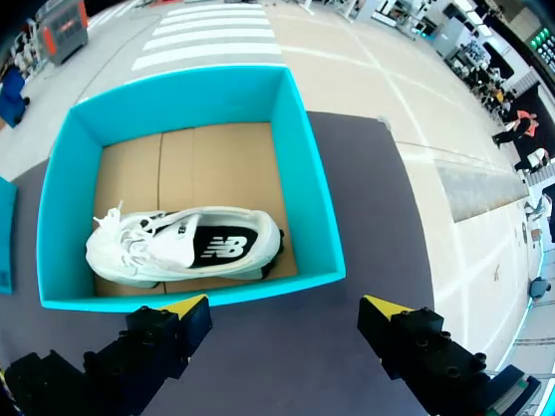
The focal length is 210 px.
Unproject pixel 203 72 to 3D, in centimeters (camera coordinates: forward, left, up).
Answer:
(24.1, 10.6, 19.5)

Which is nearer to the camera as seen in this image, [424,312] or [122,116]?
[424,312]

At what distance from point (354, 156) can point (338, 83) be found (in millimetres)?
1659

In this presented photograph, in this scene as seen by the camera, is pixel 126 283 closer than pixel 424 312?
No

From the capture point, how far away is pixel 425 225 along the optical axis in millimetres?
1355

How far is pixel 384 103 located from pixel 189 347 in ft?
7.394

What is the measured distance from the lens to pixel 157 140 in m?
0.333

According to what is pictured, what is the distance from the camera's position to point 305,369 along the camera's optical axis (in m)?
0.266

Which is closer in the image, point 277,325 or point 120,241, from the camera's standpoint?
point 120,241

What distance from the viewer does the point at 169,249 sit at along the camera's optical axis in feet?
0.636

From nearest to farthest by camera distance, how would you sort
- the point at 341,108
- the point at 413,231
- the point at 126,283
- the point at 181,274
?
the point at 181,274
the point at 126,283
the point at 413,231
the point at 341,108

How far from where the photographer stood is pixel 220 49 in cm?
42.0

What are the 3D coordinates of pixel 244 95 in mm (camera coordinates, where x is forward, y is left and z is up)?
(304, 54, 185)

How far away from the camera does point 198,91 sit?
0.893ft

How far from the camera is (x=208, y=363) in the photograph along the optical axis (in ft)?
0.805

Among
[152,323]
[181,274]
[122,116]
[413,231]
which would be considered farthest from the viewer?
[413,231]

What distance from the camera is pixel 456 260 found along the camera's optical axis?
53.17 inches

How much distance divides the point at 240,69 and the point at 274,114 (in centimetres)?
11.3

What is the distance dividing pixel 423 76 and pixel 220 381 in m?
4.090

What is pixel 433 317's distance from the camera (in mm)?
59

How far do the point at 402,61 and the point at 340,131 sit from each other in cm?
339.5

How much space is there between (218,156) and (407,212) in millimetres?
401

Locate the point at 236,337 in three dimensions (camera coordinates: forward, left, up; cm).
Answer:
(26.8, 6.4, -19.4)
